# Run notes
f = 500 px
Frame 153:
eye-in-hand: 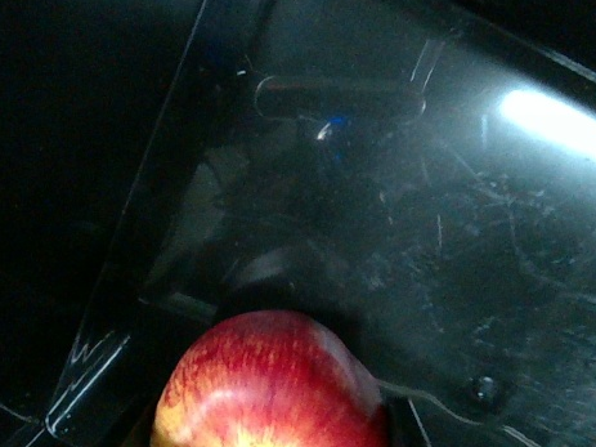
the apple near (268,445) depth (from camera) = 5.0 inches
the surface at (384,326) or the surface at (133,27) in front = The surface at (133,27)
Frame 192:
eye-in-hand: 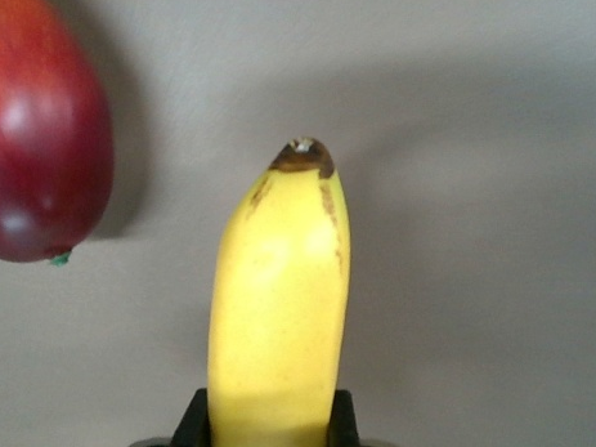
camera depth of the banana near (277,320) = 4.9 inches
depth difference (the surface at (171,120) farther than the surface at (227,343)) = 2.6 inches
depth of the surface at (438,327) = 8.3 inches
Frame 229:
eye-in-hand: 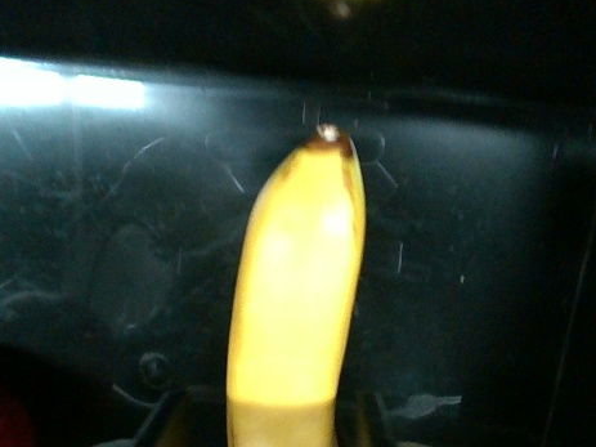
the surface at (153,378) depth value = 7.3 inches
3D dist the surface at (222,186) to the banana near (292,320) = 2.3 inches
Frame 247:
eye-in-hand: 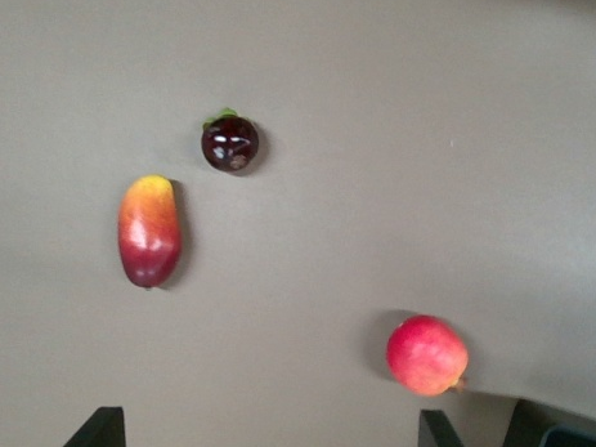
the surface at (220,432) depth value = 22.2 inches
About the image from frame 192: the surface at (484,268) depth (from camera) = 8.0 inches
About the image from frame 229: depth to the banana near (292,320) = 5.4 inches
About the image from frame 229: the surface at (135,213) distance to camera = 6.9 inches
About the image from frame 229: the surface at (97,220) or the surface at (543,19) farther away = The surface at (97,220)
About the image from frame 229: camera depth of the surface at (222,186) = 6.8 inches
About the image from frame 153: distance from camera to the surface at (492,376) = 7.2 inches
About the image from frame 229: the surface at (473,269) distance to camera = 6.9 inches
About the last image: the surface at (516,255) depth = 20.7 inches
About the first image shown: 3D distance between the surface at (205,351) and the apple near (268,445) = 1.2 inches
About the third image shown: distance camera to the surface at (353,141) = 6.6 inches
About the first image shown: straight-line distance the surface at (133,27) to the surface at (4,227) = 2.4 inches
